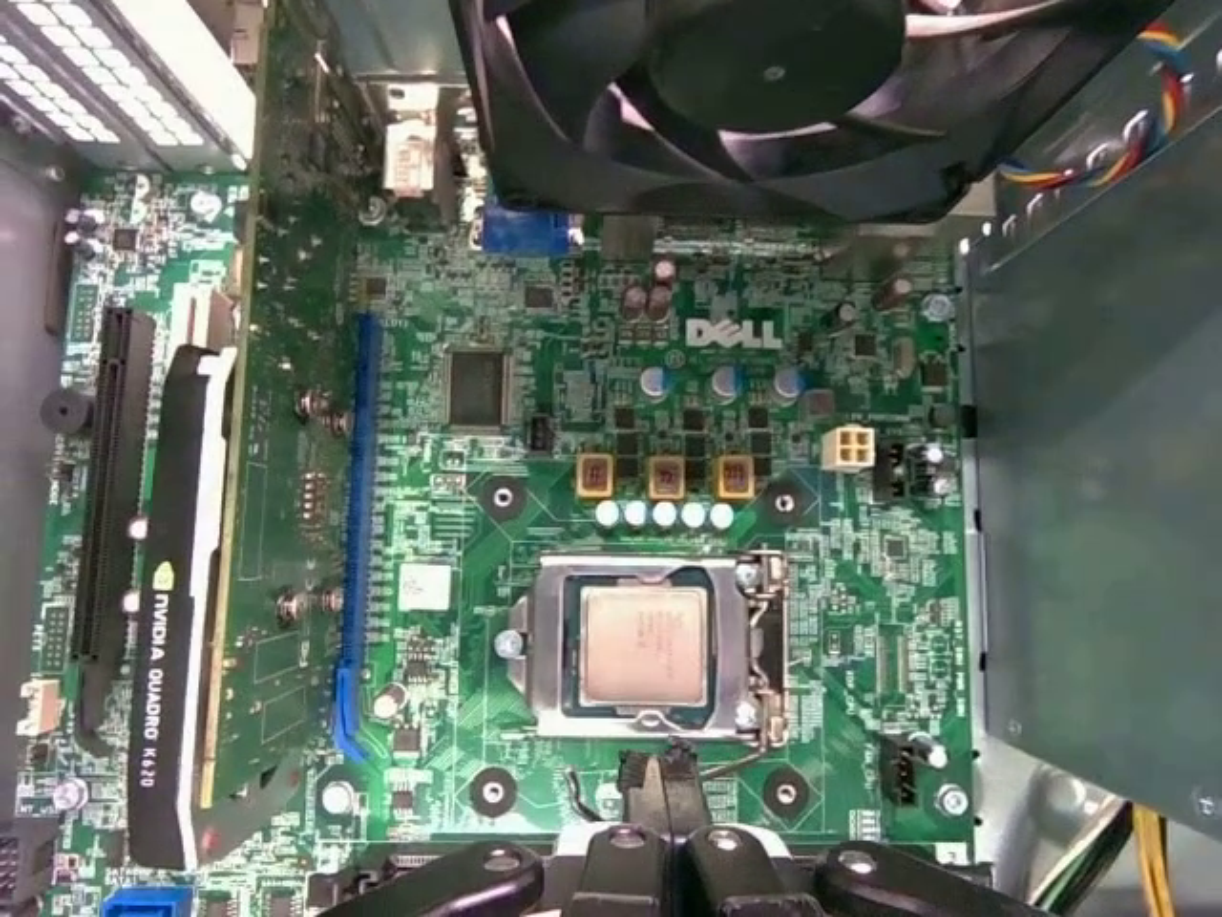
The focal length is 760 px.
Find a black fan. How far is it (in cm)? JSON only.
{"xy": [764, 98], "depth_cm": 11.8}
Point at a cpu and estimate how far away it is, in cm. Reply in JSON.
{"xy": [644, 652], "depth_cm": 19.1}
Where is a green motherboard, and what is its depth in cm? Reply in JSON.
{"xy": [802, 575], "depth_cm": 20.1}
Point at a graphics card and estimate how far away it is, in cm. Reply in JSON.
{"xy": [182, 595], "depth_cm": 12.6}
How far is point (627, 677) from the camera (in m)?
0.191
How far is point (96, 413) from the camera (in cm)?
18.9
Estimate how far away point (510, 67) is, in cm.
12.4
